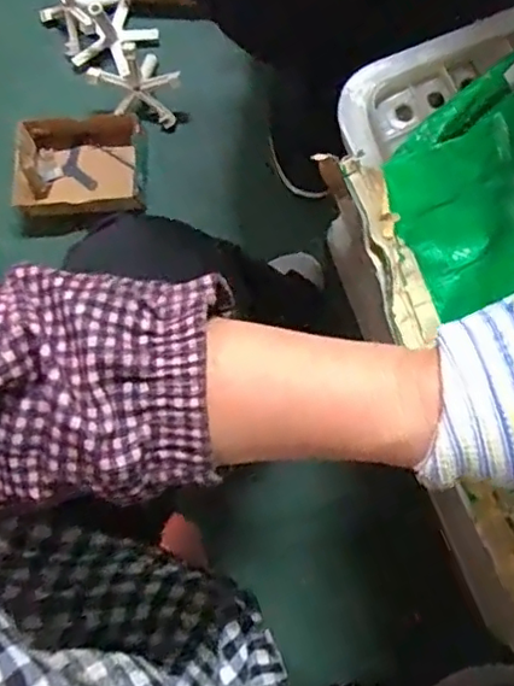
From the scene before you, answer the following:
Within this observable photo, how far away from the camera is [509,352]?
232 mm

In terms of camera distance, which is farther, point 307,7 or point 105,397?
point 307,7

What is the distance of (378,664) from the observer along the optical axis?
29.80 inches

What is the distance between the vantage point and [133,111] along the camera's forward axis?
0.805 meters

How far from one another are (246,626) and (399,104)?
32.1 cm

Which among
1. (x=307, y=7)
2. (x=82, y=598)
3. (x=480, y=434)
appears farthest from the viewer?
(x=307, y=7)

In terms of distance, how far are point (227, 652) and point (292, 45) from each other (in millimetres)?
630

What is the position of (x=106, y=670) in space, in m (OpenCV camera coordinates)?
(-0.079, 0.172, 0.437)

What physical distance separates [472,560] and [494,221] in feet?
1.679

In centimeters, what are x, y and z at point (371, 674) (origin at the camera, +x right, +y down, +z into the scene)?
(11.8, 31.6, 75.6)

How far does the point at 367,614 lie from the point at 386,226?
0.547 meters

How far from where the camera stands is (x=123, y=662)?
17.43 inches

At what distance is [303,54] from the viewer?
0.774 metres

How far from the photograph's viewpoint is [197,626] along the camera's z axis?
1.551 feet

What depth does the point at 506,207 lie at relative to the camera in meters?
0.344

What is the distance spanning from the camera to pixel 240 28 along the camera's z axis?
797 mm

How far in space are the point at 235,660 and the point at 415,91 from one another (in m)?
0.347

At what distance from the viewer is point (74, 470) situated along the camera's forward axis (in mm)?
280

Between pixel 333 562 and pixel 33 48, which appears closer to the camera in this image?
pixel 333 562

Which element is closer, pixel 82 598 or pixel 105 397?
pixel 105 397

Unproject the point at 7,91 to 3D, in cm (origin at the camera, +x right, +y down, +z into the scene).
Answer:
(-33.0, -33.8, 90.1)

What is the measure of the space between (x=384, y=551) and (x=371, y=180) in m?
0.542

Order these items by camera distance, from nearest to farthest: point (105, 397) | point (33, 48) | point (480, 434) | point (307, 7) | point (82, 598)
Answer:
point (480, 434)
point (105, 397)
point (82, 598)
point (307, 7)
point (33, 48)
